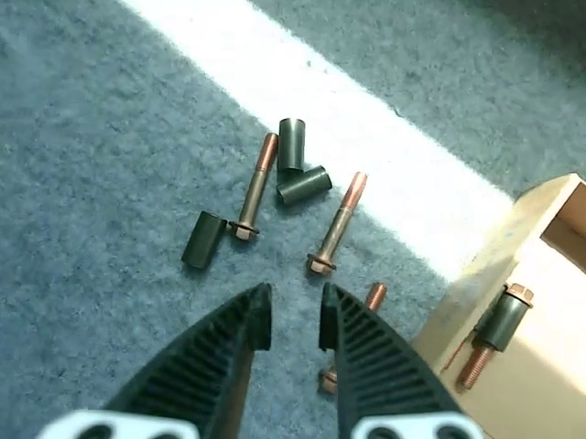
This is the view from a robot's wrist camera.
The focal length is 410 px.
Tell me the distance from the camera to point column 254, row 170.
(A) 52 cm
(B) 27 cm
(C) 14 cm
B
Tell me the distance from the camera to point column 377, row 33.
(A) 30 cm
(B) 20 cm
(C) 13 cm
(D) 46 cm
A
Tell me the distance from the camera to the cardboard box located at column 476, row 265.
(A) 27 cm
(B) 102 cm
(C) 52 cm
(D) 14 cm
A
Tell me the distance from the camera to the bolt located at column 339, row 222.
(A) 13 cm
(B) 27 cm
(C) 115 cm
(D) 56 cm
B
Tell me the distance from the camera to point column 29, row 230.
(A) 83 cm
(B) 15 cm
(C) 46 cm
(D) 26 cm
D
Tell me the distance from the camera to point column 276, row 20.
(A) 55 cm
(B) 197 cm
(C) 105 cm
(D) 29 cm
D
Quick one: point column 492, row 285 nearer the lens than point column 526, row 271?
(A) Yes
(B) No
A
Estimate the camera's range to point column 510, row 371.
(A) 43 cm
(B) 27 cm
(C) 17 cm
B
